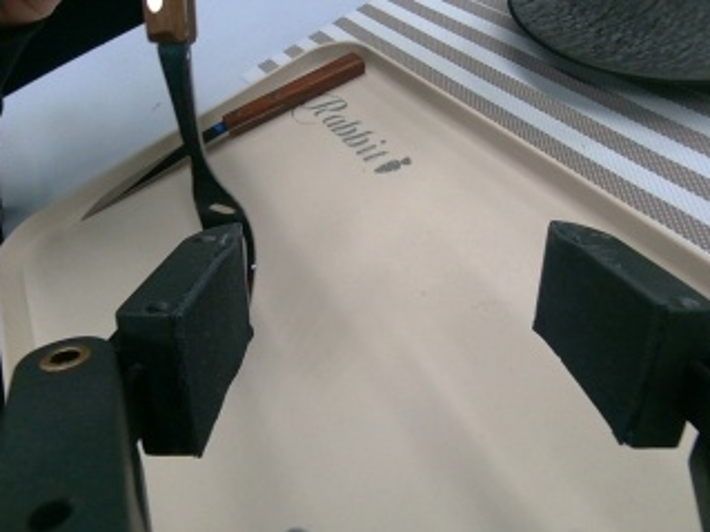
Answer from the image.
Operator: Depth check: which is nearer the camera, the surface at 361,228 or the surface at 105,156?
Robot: the surface at 361,228
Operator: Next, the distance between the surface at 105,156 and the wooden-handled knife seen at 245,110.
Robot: about 11.5 centimetres
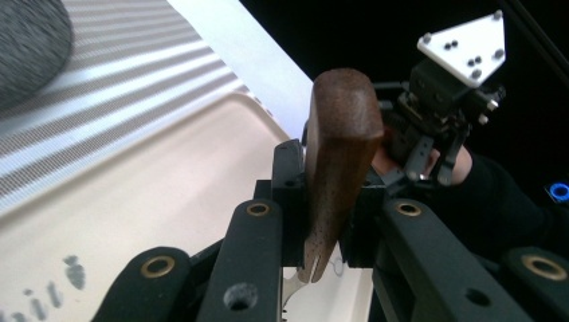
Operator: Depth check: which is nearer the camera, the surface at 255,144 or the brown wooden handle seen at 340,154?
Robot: the brown wooden handle seen at 340,154
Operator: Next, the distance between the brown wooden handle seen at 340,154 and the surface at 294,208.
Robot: about 3.0 centimetres
